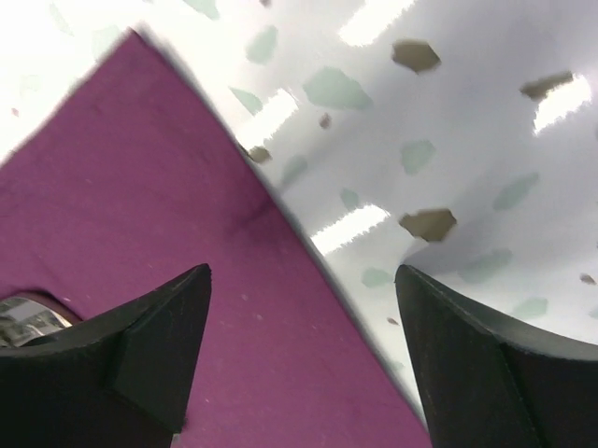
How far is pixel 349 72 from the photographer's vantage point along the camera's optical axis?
4.55 inches

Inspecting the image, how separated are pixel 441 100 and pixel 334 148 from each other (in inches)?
1.51

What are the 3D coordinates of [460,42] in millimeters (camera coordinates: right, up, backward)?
(43, 53, -102)

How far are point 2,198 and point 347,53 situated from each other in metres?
0.21

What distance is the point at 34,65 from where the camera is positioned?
0.15 meters

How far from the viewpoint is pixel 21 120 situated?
0.555ft

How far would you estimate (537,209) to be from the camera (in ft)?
0.40

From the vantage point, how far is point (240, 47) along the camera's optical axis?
0.12 m

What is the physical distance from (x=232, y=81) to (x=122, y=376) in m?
0.10

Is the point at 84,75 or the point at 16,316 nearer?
the point at 84,75

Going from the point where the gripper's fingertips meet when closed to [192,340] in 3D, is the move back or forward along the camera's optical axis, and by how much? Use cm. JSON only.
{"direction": "back", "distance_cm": 2.4}

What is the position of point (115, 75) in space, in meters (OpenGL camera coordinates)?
(-0.074, 0.060, -0.140)

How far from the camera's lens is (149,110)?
0.14 meters

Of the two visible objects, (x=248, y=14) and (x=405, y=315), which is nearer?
(x=248, y=14)

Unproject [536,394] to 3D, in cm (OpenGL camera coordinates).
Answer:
(3.8, -2.7, -5.9)

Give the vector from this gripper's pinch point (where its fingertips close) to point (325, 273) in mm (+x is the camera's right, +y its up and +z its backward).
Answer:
(10, -1, -13)

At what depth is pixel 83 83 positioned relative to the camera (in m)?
0.15

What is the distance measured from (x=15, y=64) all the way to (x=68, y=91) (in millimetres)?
26

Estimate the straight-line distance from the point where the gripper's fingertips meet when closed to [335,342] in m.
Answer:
0.05

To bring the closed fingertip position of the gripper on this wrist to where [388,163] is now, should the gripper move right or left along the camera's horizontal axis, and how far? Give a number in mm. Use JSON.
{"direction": "right", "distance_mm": 30}

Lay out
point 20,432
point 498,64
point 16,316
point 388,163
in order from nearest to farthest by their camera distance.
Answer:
1. point 20,432
2. point 498,64
3. point 388,163
4. point 16,316

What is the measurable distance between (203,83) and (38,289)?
20.4 centimetres

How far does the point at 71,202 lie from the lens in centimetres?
18.7

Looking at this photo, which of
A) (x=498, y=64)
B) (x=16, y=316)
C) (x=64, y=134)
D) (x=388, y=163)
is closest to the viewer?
(x=498, y=64)

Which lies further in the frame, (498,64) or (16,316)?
(16,316)

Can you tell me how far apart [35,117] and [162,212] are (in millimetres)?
71

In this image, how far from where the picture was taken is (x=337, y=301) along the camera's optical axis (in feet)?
0.56
